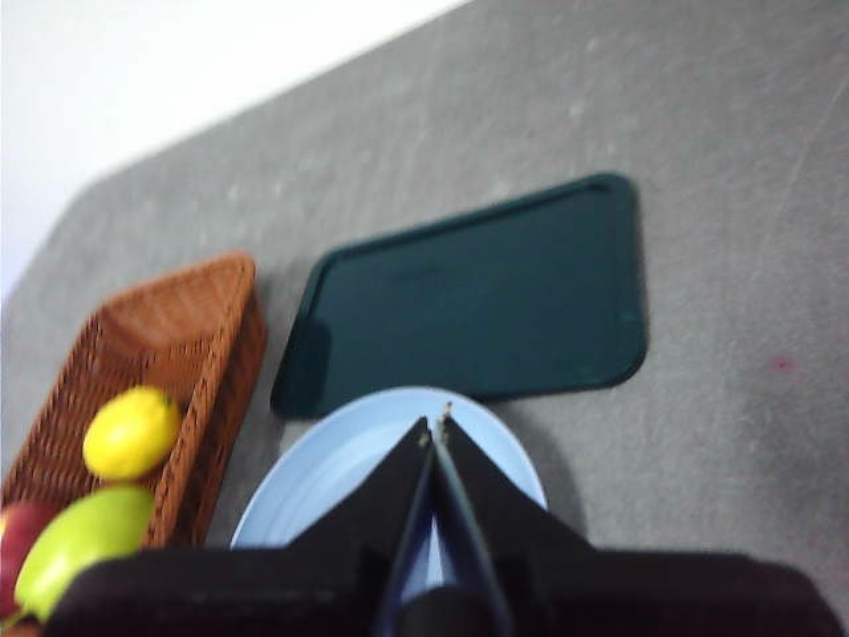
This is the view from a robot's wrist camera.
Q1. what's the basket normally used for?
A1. holding or carrying things like fruit

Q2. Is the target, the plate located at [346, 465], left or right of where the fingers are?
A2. left

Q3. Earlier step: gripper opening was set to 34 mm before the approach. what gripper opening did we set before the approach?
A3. 34 mm

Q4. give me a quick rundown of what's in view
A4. A grey surface holds a dark green rectangular tray or board, with a pale blue round dish partly hidden behind the black gripper fingers. On the left is a brown basket with a yellow lemon, and there's green and red fruit at the lower left.

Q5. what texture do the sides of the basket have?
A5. woven, wicker-like

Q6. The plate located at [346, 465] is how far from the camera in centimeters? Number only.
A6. 37.3

